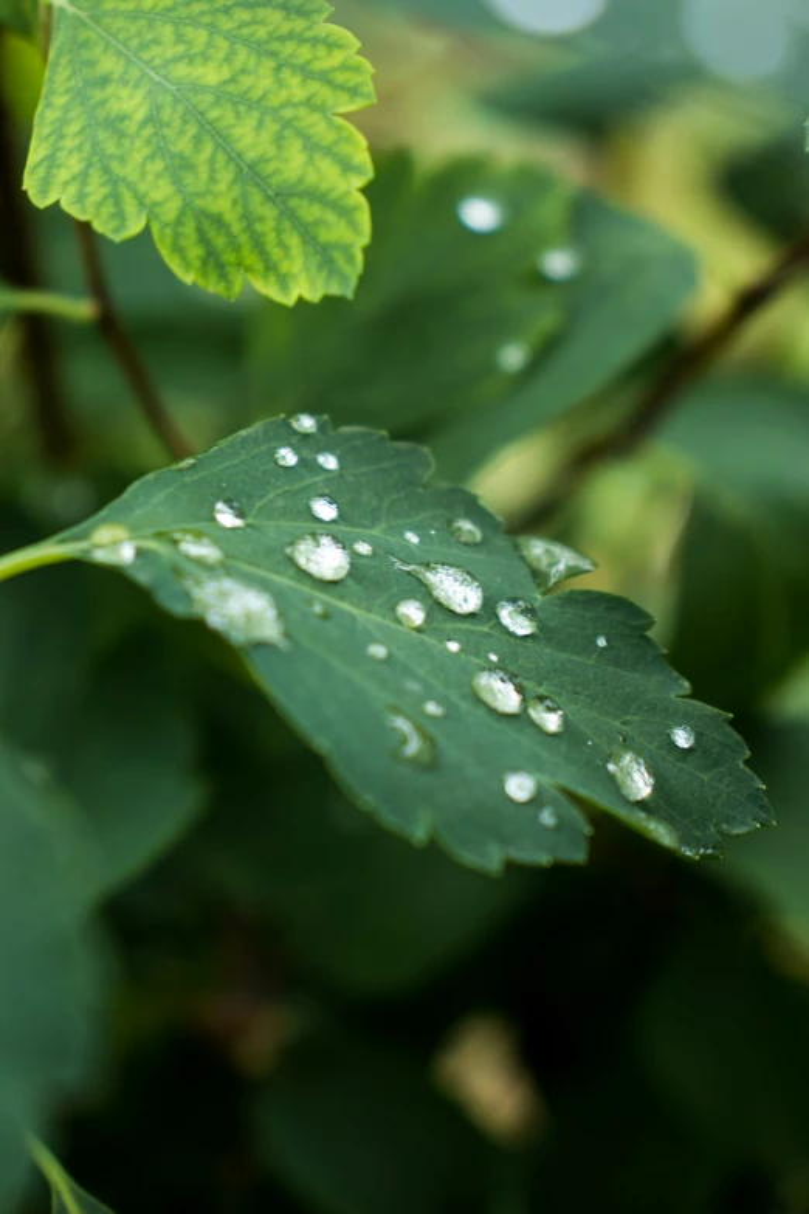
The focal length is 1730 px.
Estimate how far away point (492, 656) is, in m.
0.11
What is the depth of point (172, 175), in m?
0.11
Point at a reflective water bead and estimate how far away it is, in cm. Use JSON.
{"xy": [237, 611], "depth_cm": 10.3}
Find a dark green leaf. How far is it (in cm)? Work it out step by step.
Pixel: (439, 670)
Edge pixels: (148, 478), (736, 831)
Size in the image = √((736 − 148)² + (831 − 478)²) = 686 px
Actual size ≈ 4.2 cm
Distance = focal length × actual size ÷ size in the image = 1730 × 4.2 ÷ 686 = 10.6 cm
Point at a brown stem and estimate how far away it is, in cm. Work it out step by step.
Pixel: (126, 349)
Edge pixels: (76, 222), (175, 458)
Size in the image = √((175 − 76)² + (458 − 222)²) = 256 px
Actual size ≈ 2.2 cm
Distance = focal length × actual size ÷ size in the image = 1730 × 2.2 ÷ 256 = 14.9 cm
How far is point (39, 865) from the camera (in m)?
0.11
